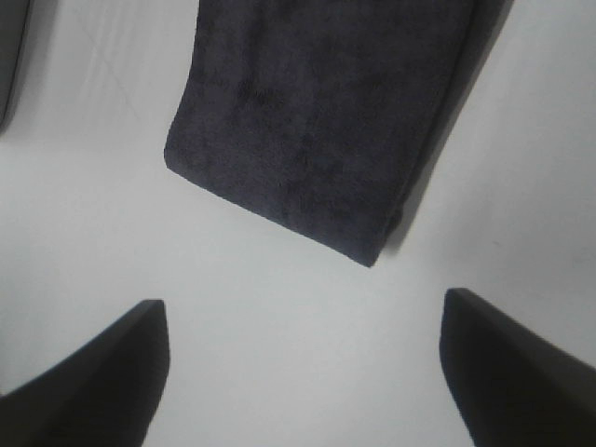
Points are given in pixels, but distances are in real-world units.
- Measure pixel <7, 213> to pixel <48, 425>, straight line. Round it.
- 0.41m
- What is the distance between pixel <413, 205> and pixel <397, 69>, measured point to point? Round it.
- 0.07m
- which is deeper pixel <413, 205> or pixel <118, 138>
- Pixel <118, 138>
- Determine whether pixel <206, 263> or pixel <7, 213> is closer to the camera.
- Pixel <206, 263>
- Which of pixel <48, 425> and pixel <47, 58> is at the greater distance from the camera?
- Pixel <47, 58>
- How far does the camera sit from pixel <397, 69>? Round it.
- 0.23m
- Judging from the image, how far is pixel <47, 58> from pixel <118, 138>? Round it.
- 0.10m
